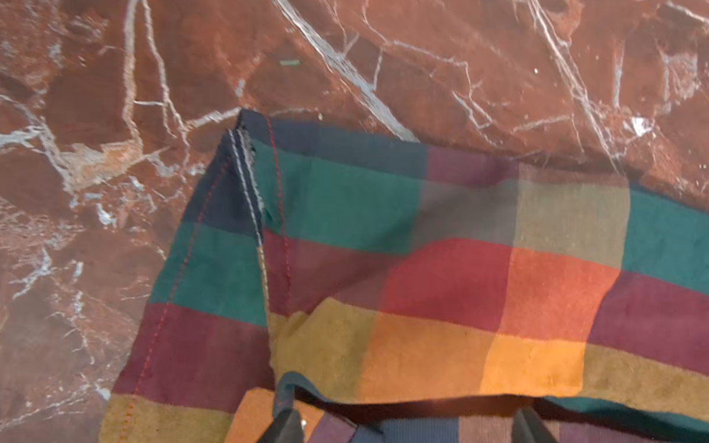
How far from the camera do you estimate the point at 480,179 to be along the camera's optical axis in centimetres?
18.1

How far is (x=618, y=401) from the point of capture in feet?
0.541

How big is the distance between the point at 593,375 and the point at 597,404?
19 mm

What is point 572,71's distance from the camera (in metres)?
0.200

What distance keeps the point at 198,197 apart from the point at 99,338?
0.071m

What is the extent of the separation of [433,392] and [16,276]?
0.184 meters

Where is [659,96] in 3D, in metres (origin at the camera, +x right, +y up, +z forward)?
(0.172, 0.066, 0.200)

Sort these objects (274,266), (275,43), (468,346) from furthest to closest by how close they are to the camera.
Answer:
1. (275,43)
2. (274,266)
3. (468,346)

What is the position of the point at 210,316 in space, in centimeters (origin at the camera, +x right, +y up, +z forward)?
(-6.0, -3.8, 18.2)

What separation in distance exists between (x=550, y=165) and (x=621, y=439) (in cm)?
12.7

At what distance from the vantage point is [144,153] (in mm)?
196

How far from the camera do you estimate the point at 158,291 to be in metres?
0.187

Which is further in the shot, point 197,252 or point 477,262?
point 197,252

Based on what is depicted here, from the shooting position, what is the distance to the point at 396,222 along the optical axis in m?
0.178

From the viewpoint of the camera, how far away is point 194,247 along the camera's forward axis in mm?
186

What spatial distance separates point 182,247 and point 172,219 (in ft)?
0.052

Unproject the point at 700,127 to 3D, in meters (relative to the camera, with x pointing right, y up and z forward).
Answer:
(0.197, 0.050, 0.199)

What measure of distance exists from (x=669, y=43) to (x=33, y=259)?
337 millimetres

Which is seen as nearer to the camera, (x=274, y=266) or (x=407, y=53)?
(x=274, y=266)

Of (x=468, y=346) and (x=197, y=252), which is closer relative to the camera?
(x=468, y=346)

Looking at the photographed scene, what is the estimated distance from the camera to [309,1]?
0.201 m

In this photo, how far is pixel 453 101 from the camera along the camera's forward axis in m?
0.198

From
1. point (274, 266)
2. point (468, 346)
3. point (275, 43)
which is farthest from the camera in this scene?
point (275, 43)
